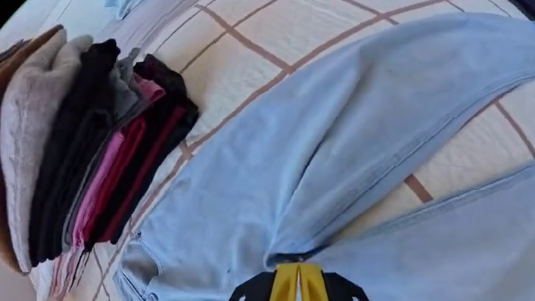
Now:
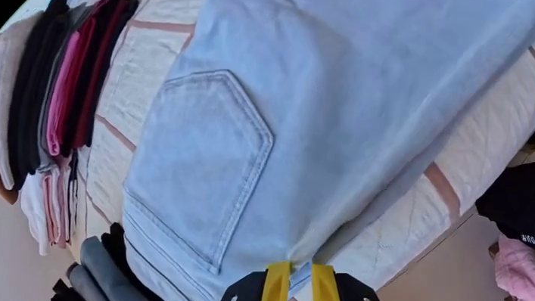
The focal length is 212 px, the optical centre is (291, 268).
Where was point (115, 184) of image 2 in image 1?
out of view
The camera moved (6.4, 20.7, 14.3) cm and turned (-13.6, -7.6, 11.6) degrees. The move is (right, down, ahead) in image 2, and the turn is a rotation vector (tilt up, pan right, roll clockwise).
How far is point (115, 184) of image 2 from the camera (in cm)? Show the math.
In image 1: out of view, so can't triangulate
Depth by eye ≈ 32.0 cm
